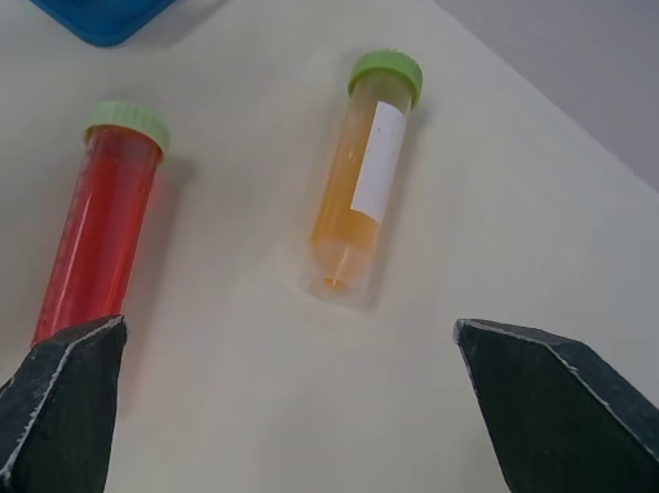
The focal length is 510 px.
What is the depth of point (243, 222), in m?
0.236
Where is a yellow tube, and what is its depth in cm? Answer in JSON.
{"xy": [361, 181], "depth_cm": 22.9}
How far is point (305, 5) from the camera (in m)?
0.288
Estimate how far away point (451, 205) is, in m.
0.264
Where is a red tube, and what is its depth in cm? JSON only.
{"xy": [100, 232], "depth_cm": 19.4}
